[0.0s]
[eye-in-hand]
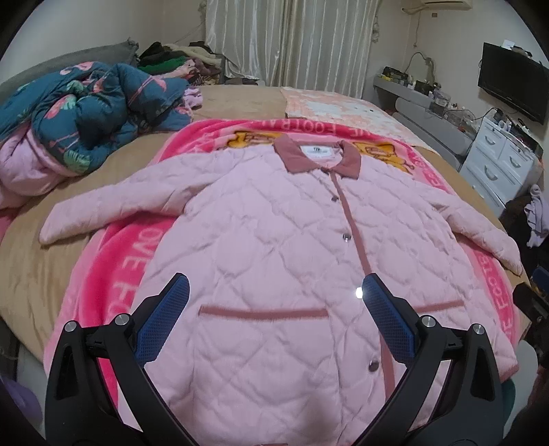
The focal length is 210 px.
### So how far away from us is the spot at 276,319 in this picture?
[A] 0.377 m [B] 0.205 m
B

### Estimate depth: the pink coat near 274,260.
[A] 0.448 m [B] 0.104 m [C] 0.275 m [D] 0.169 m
C

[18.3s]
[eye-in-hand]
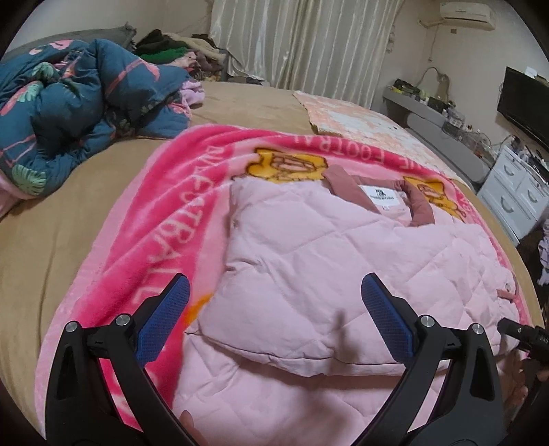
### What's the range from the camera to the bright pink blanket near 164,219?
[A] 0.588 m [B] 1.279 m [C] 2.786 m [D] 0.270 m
D

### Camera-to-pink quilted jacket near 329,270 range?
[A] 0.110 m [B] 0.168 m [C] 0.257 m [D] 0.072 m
B

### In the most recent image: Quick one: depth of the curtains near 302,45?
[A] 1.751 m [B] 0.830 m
A

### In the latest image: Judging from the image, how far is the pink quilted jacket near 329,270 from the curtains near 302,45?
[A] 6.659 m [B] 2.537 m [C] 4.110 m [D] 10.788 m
B

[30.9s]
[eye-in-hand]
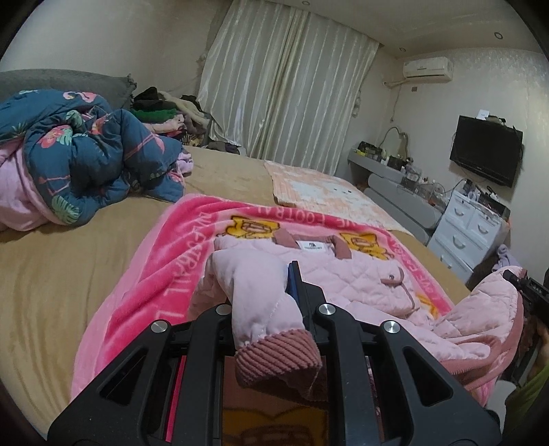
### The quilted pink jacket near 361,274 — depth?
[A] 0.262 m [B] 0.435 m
B

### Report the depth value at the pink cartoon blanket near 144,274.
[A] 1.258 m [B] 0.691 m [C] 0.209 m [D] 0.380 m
D

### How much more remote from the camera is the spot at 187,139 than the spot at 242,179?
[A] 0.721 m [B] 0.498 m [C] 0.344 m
A

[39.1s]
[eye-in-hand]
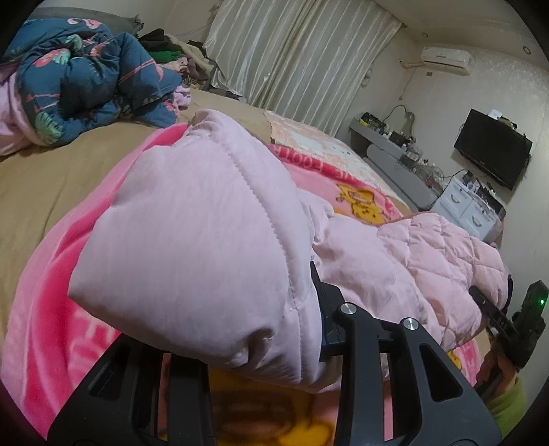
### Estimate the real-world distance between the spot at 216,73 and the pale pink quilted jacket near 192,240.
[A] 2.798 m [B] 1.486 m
A

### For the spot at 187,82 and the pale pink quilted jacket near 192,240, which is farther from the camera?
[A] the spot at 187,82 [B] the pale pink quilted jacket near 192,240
A

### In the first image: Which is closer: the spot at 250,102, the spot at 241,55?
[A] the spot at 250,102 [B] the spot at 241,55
A

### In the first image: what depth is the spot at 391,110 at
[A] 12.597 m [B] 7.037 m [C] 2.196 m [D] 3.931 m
C

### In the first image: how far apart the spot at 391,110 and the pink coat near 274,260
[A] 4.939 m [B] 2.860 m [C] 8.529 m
B

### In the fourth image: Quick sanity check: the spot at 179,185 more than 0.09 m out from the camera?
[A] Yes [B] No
B

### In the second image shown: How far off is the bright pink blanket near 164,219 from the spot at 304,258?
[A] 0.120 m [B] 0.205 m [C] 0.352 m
B

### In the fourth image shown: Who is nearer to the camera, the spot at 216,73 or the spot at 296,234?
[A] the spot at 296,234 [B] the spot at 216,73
A

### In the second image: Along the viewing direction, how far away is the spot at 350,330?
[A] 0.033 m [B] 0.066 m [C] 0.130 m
C

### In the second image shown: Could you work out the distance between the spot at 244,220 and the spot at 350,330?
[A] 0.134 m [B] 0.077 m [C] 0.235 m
A

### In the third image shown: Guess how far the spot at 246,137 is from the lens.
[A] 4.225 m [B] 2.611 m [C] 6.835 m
B

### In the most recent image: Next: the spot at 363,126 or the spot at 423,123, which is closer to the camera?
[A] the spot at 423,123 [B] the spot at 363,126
A

